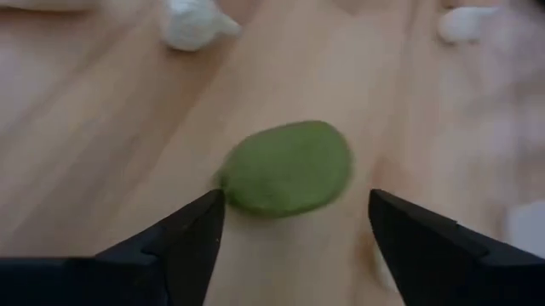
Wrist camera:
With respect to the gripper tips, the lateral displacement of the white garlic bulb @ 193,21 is 4.9 cm to the left.
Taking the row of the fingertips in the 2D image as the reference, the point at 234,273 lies below it.
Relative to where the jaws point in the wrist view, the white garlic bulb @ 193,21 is 7.1 cm up.
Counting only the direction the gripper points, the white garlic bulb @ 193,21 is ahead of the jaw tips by 4.8 cm.
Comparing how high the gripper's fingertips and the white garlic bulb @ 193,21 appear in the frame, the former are lower.
